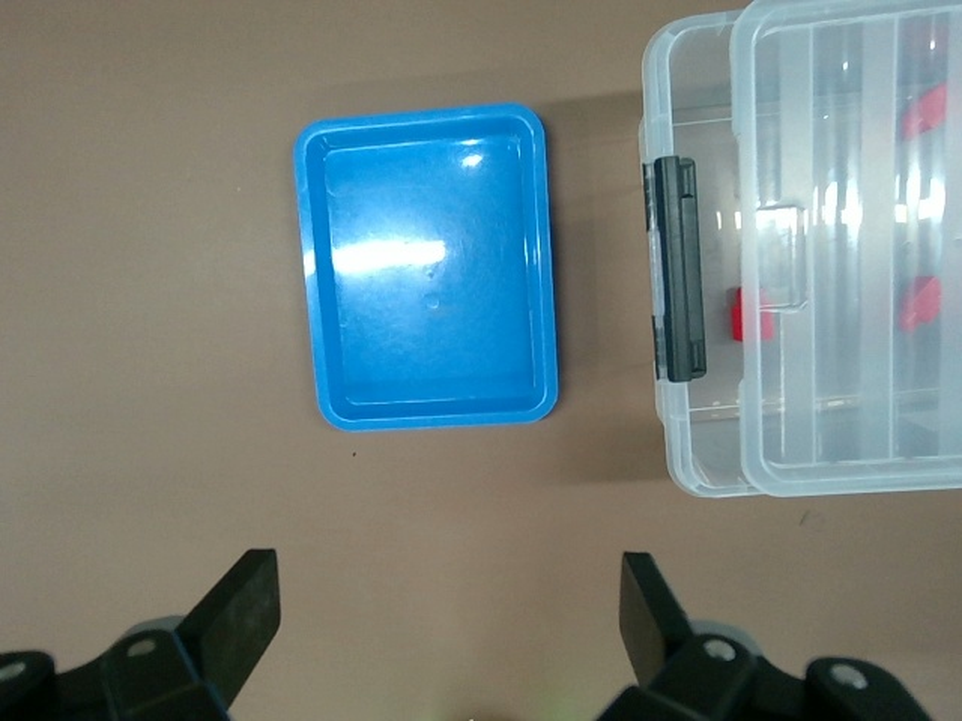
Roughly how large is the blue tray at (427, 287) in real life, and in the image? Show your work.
Actual span ≈ 33.2 cm
Edges: (416, 113), (442, 426)
Span in the image = √((442 - 416)² + (426 - 113)²) = 314 px
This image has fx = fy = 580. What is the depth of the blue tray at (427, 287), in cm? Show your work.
Depth = focal length × actual span / span in the image = 580 × 33.2 / 314 = 61.3 cm
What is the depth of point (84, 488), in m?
0.703
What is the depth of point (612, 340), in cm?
64.5
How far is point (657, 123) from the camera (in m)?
0.455
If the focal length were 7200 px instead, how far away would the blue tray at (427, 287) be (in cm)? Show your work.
Depth = focal length × actual span / span in the image = 7200 × 33.2 / 314 = 761.3 cm
